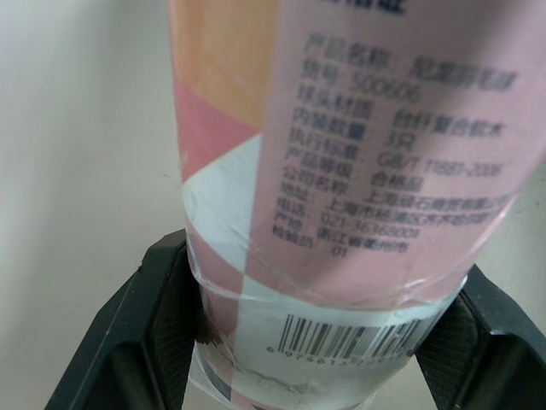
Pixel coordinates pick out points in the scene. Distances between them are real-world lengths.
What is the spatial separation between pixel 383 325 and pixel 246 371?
0.096 feet

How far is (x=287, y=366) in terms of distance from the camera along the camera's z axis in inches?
2.44

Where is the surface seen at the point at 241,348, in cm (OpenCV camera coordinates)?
(-0.6, 2.7, 6.3)

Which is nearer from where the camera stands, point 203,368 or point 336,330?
point 336,330

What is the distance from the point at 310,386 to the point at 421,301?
1.08 inches

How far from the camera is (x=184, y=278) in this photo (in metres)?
0.071

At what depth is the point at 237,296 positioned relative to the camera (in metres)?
0.057

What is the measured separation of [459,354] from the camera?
63mm

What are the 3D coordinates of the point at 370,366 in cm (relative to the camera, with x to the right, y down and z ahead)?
(1.8, 3.1, 6.3)

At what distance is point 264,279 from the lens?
53 millimetres

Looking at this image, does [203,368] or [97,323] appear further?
[203,368]

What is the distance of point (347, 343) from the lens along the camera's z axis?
0.058m

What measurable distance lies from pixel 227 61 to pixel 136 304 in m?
0.045

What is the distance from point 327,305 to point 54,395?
1.85 inches

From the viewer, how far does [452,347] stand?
0.214 ft

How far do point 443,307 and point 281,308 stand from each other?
29 millimetres

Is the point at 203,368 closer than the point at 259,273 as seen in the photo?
No

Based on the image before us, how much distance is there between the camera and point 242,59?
4.3 cm

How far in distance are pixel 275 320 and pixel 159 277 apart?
2.5 centimetres

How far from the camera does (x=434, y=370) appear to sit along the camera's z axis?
2.82 inches

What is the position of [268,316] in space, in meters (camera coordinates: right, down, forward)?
(-0.001, 0.019, 0.056)
